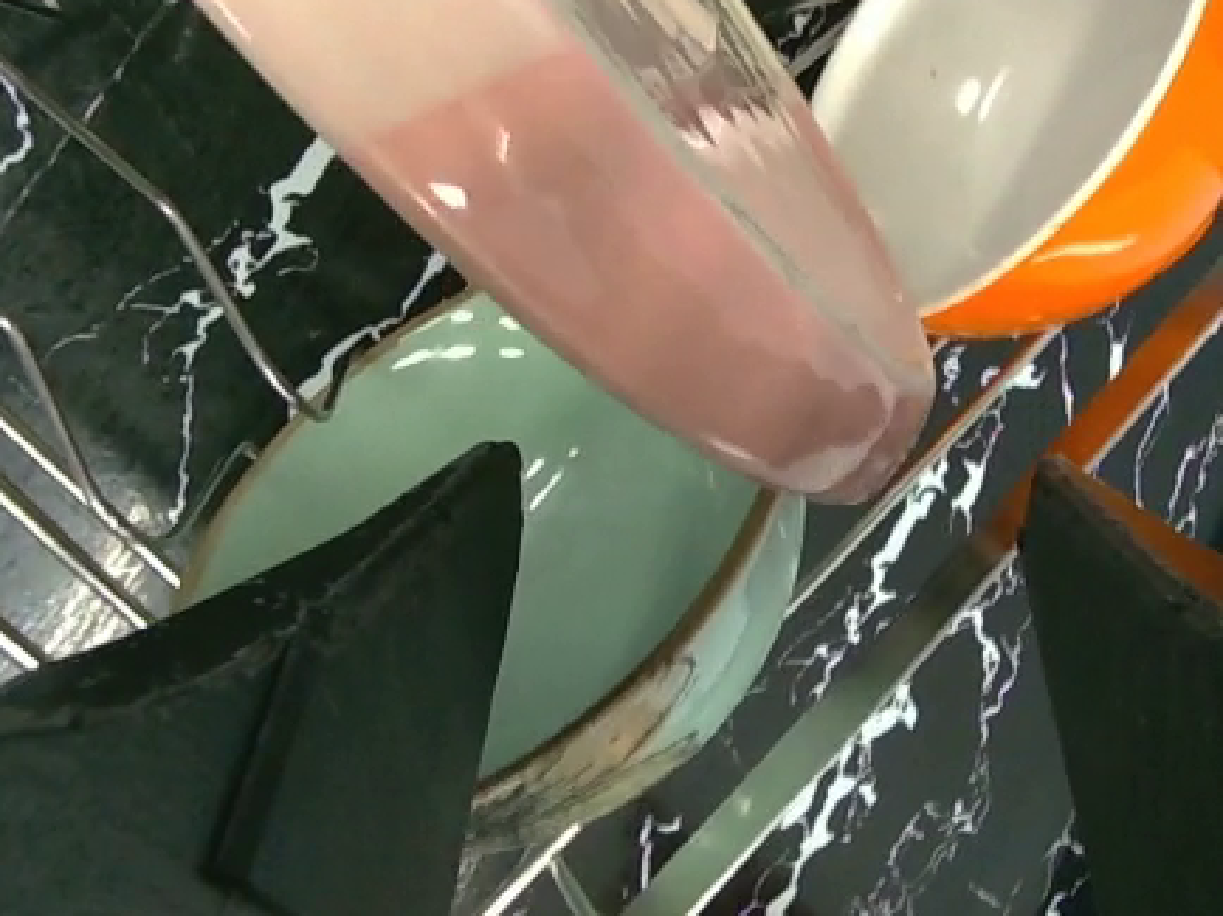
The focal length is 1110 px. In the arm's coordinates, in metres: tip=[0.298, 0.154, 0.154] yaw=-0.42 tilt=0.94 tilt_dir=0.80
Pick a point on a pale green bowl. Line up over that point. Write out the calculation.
Pale green bowl: pixel (643, 703)
Spot straight below the gripper: (764, 479)
Offset right in the picture ≈ -0.016 m
Offset up in the picture ≈ -0.028 m
Picture right, in the arm's axes = (cos(yaw), sin(yaw)) = (cos(-0.42), sin(-0.42)) = (0.913, -0.408)
Picture up, in the arm's axes = (-sin(yaw), cos(yaw)) = (0.408, 0.913)
Move = offset right × picture right + offset up × picture up = -0.016 × (0.913, -0.408) + (-0.028) × (0.408, 0.913) = (-0.026, -0.019) m
New position = tip + move = (0.298, 0.154) + (-0.026, -0.019) = (0.272, 0.135) m
Length of the move = √((-0.026)² + (-0.019)²) = 0.032 m
Already lined up (within 0.02 m)? 0.032 ≥ 0.02, so no
